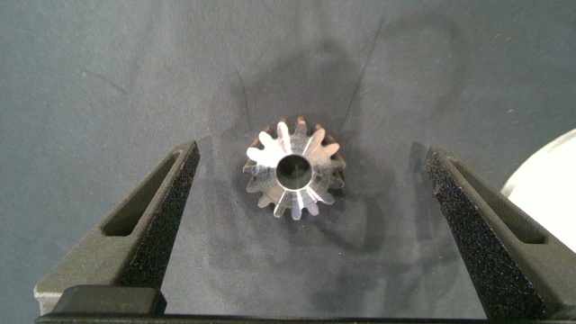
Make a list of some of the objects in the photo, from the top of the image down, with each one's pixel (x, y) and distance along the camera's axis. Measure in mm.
1. silver metal gear: [294, 169]; 135 mm
2. white round object: [544, 186]; 138 mm

